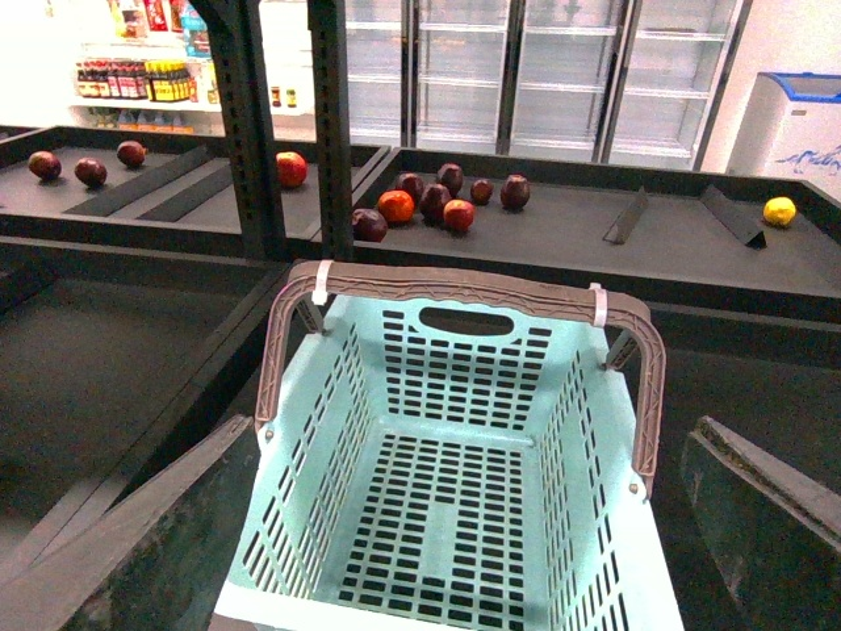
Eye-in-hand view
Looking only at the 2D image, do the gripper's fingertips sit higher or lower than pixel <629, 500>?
higher
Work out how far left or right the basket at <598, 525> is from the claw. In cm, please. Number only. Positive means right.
12.8
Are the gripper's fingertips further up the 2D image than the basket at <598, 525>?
yes
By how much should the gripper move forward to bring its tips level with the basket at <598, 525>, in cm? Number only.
19.0
